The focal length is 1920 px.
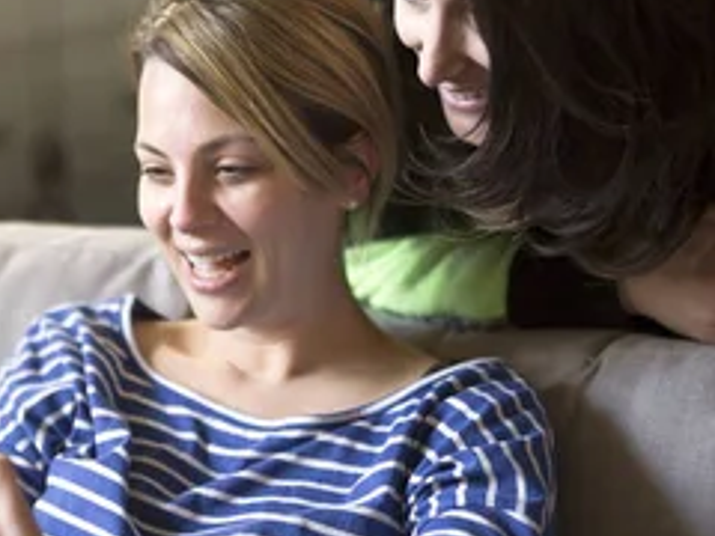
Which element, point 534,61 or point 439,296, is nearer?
point 534,61

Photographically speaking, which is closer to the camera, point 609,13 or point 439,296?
point 609,13

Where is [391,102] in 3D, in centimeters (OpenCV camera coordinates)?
(2, -11, 126)

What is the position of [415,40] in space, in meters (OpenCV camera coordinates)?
(0.04, -0.14, 1.17)

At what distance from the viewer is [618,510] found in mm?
1289

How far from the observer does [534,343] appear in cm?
137

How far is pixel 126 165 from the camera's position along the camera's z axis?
8.80 feet

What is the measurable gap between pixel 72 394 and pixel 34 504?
8 centimetres

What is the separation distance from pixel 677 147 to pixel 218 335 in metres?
0.34

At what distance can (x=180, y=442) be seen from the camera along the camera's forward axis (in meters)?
1.27

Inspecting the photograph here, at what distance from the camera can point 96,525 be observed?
4.03ft

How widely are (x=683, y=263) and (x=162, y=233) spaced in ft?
1.17

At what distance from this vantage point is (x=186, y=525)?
48.4 inches

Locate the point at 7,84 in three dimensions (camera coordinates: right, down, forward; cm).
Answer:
(-48, -25, 263)

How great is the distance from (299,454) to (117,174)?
1.52 m

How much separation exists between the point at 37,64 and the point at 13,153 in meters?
0.13

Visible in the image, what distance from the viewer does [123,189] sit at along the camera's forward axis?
2720 millimetres

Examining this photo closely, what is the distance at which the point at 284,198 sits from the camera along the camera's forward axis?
1.22 metres

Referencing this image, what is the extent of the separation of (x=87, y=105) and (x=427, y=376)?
1523 mm

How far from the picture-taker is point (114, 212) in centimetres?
272
